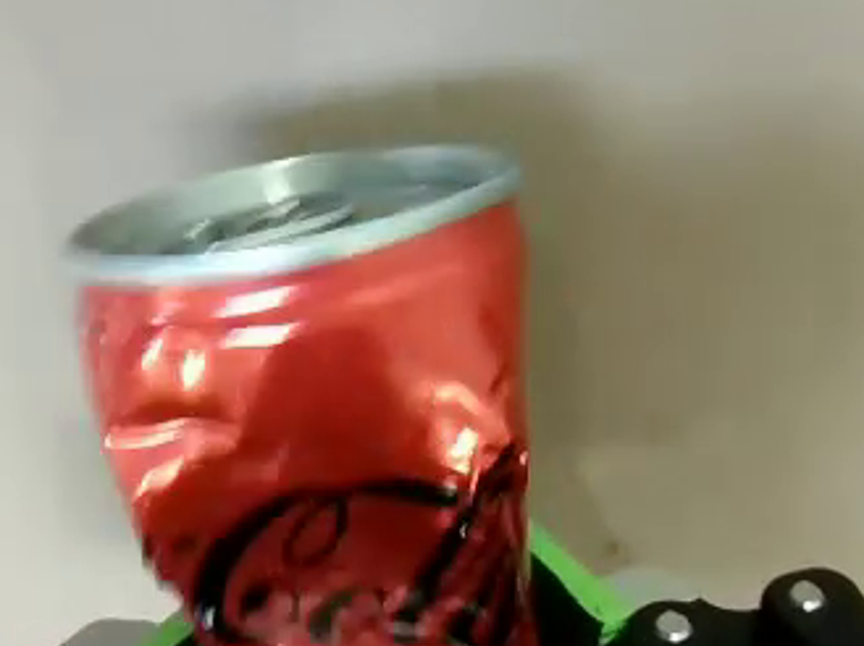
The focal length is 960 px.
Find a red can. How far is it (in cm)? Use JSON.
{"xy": [303, 324], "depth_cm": 10.3}
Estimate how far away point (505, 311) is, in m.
0.108
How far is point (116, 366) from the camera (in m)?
0.109
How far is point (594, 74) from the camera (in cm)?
13.3
